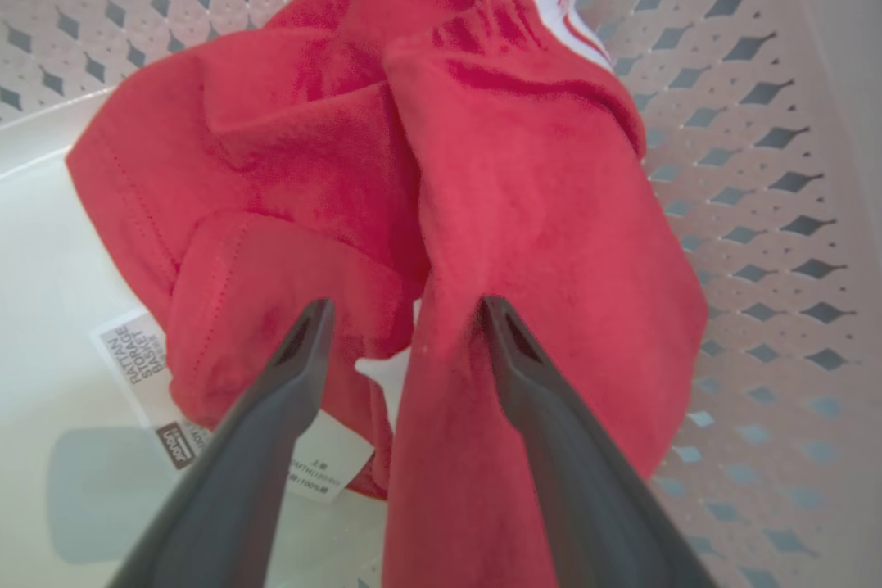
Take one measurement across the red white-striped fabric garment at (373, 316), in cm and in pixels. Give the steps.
Physical size: about 16.7 cm
Edges: (179, 407), (651, 187)
Size in the image = sqrt((651 - 179)^2 + (407 - 187)^2) = 521 px
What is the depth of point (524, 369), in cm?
7.6
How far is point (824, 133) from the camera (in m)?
0.09
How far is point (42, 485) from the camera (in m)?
0.13
